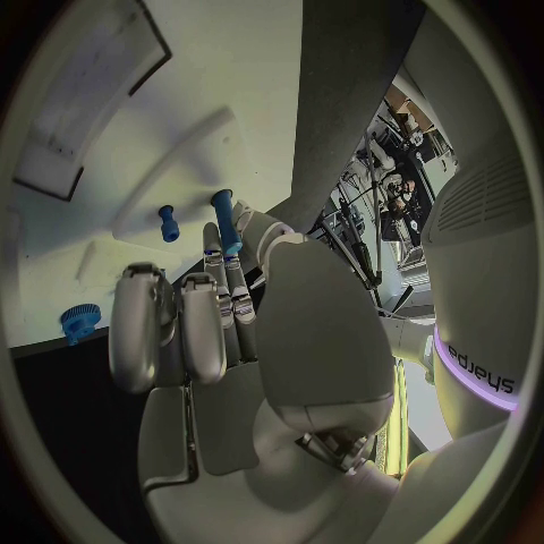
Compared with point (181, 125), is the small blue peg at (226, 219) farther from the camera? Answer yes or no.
yes
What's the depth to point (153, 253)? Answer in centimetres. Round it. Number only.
13
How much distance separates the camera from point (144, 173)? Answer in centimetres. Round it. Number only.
7
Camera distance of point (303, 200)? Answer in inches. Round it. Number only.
11
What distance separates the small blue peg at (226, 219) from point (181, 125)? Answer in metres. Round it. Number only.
0.07
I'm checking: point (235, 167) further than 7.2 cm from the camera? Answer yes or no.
yes
